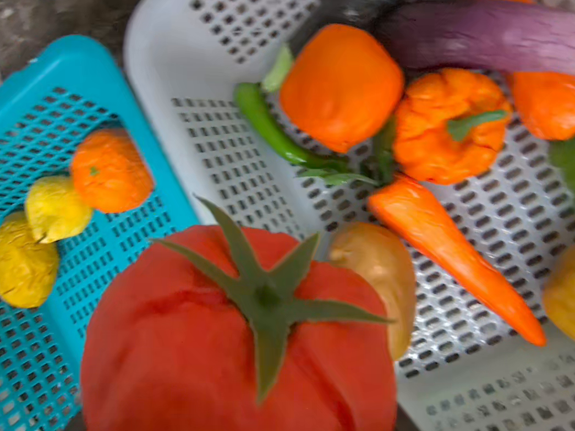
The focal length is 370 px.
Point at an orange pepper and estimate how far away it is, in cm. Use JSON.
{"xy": [448, 96], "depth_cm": 22.0}
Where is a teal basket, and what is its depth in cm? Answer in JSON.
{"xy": [0, 355], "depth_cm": 32.9}
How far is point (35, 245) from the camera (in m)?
0.336
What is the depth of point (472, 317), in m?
0.273
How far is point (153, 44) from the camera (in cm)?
22.3
